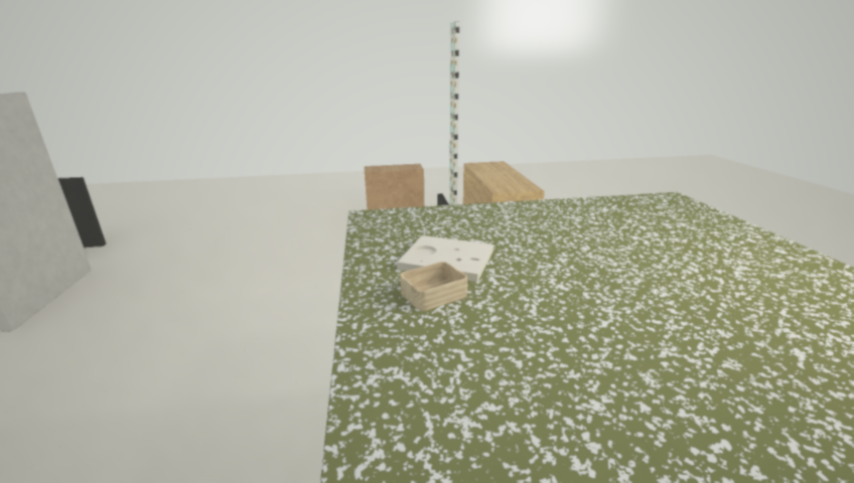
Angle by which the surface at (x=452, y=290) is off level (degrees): 90
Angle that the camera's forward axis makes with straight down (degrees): 67
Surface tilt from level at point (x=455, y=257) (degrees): 1
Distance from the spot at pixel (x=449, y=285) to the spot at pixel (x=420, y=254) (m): 0.19
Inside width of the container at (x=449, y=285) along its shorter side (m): 0.07
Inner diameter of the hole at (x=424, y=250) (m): 0.05
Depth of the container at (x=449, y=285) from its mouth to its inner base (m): 0.03
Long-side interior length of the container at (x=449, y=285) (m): 0.09
